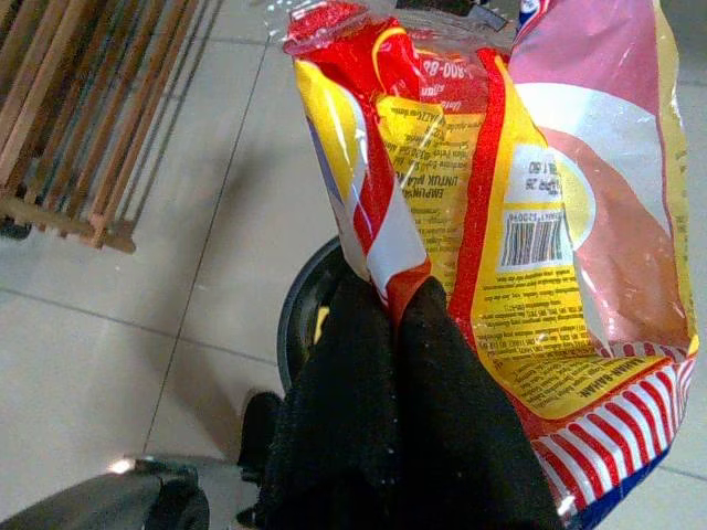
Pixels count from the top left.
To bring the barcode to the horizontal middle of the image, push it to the left.
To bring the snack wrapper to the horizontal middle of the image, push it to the left.
